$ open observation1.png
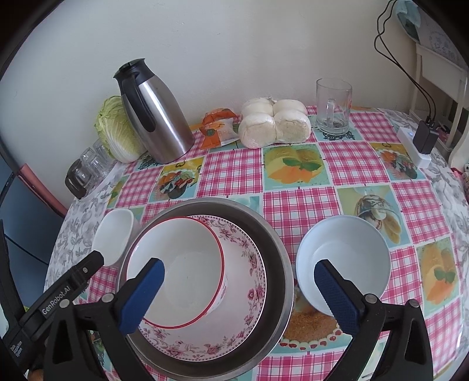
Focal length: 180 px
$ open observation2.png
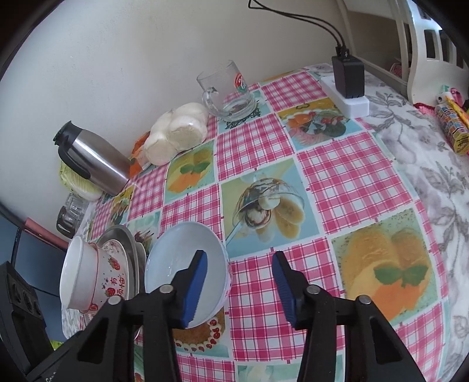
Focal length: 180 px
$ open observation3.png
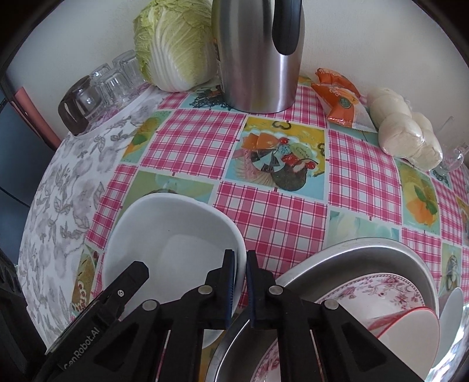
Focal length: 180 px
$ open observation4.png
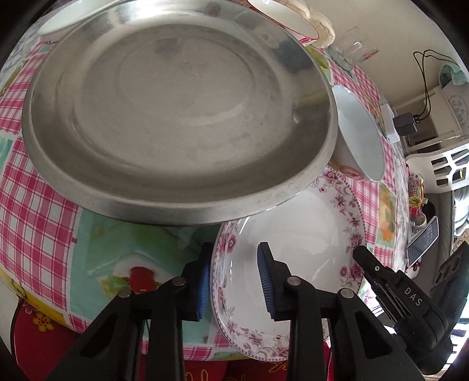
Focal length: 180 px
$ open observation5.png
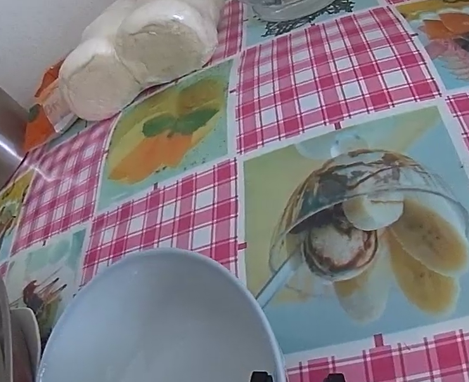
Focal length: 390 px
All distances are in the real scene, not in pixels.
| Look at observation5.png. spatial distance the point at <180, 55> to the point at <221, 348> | 9.6 inches |
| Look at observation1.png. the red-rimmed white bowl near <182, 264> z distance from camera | 8.5 inches |
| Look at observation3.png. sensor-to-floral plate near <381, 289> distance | 4.1 inches |
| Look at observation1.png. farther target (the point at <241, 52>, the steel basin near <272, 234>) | the point at <241, 52> |
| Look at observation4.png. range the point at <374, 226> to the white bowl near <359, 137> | 5.7 inches |
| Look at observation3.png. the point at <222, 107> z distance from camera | 10.2 inches |
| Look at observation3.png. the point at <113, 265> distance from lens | 4.6 inches |
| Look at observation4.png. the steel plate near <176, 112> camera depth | 4.0 inches |
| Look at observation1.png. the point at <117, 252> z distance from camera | 11.9 inches |
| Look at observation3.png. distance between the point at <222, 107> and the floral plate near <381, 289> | 12.4 inches |
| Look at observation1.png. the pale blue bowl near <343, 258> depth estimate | 7.3 inches |
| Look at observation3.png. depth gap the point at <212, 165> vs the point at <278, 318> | 5.8 inches |
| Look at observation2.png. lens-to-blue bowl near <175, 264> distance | 8.3 inches |
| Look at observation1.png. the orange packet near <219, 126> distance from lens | 15.0 inches |
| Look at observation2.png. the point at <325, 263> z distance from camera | 6.4 inches |
